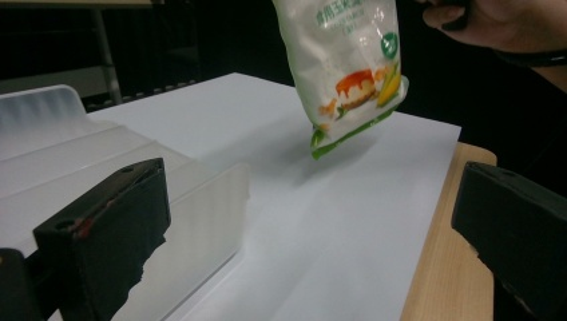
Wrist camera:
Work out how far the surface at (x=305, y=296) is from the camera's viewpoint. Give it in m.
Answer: 0.204 meters.
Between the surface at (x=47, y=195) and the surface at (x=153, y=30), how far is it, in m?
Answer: 2.244 meters.
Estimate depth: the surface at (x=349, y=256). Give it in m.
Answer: 0.238 meters.
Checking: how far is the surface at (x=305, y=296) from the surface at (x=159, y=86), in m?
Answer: 2.432 meters.
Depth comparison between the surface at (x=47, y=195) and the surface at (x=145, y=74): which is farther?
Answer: The surface at (x=145, y=74).
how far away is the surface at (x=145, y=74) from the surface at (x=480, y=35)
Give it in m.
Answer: 2.319 meters.
